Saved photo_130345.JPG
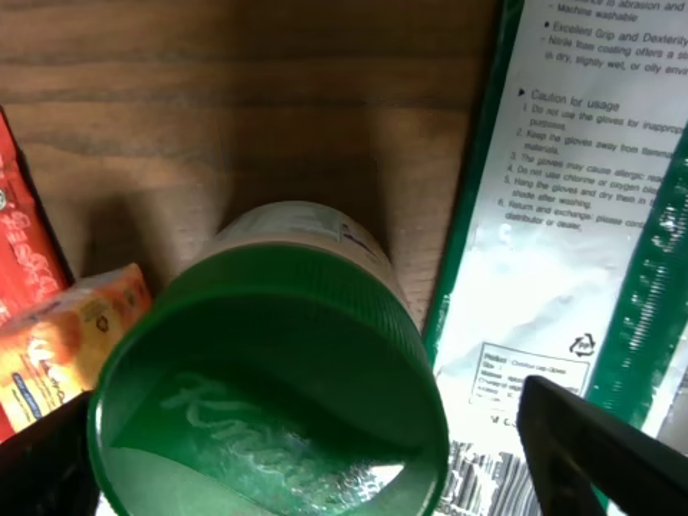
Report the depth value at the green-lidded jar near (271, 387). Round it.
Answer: Roughly 3in
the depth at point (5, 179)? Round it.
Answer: Roughly 6in
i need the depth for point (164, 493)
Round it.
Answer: Roughly 3in
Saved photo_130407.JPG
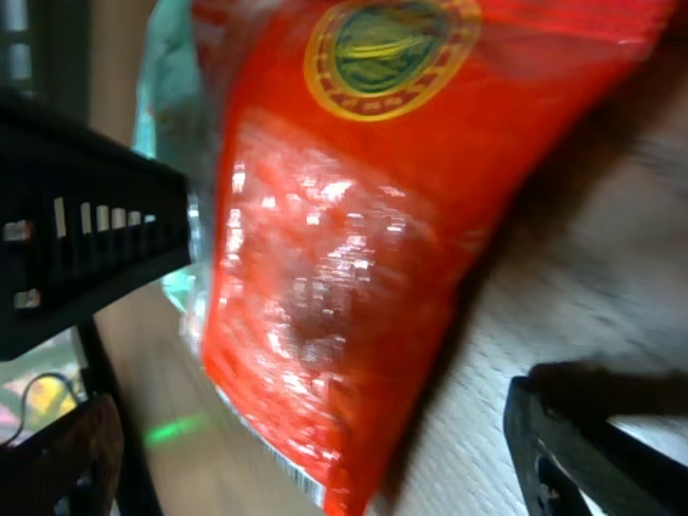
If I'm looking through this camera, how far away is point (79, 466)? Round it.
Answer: Roughly 3in
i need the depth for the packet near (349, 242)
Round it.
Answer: Roughly 3in
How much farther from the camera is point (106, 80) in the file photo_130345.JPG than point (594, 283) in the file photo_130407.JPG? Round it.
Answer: 2in
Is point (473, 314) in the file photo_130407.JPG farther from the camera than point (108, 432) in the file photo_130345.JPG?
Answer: Yes
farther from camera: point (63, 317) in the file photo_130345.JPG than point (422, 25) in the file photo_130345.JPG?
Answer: No
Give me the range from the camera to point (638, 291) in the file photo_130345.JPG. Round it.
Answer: Roughly 6in
